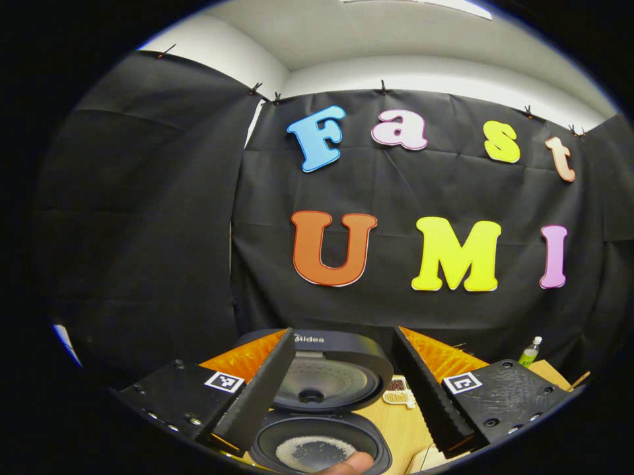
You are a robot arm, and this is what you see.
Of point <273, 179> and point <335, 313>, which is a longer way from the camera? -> Between point <273, 179> and point <335, 313>, the object deeper in the scene is point <273, 179>.
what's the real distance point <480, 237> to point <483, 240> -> A string stretched from point <480, 237> to point <483, 240> would measure 17 mm.
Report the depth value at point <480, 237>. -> The camera is separated from point <480, 237> by 559 mm.
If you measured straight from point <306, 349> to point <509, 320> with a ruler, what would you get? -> The distance from point <306, 349> to point <509, 320> is 778 mm.
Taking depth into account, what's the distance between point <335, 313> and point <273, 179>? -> Taking depth into account, point <335, 313> and point <273, 179> are 622 mm apart.
